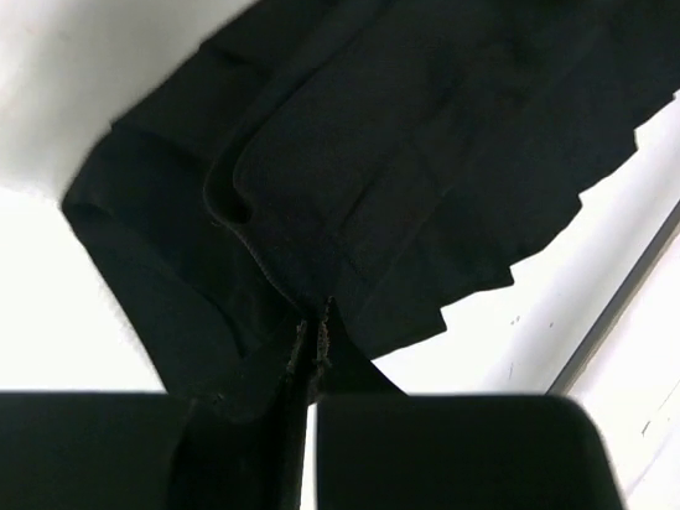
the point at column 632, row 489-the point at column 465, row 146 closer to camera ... the point at column 465, row 146
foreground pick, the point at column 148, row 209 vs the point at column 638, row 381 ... the point at column 148, row 209
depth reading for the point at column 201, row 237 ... 23.2 cm
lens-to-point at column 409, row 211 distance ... 27.5 cm
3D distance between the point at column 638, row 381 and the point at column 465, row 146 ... 32.2 cm
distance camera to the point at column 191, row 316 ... 25.0 cm
